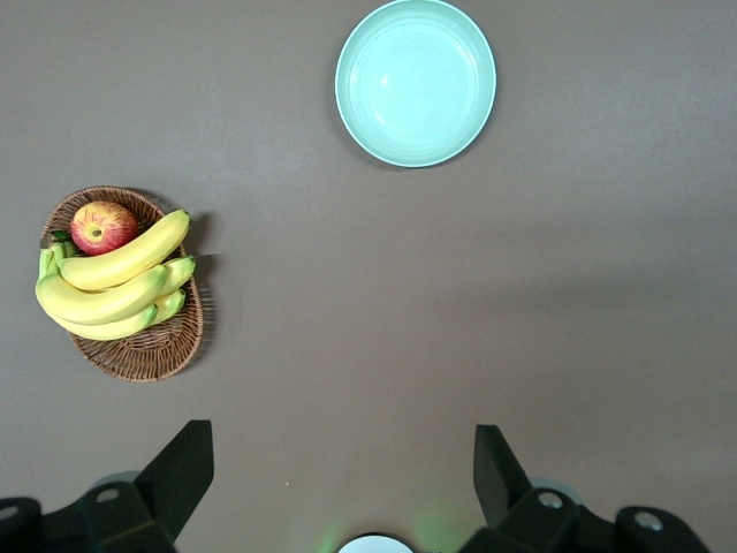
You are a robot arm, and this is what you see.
- 3D dist the spot at x=158, y=241 to the spot at x=466, y=290: 41 centimetres
- 3D dist the plate @ x=415, y=81 to the spot at x=241, y=370: 47 centimetres
- 3D dist the spot at x=555, y=358 to the spot at x=577, y=141: 30 centimetres
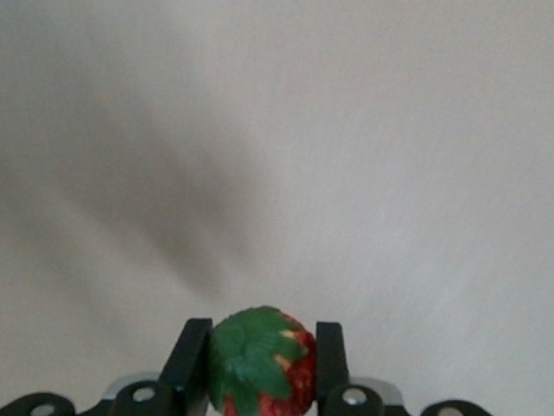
- 3D dist the spot at x=196, y=98 to the spot at x=252, y=287: 7 centimetres
- 3D dist the strawberry @ x=261, y=387 to the spot at x=432, y=182: 12 centimetres
- 3D dist the spot at x=228, y=29 to the spot at x=12, y=410: 14 centimetres
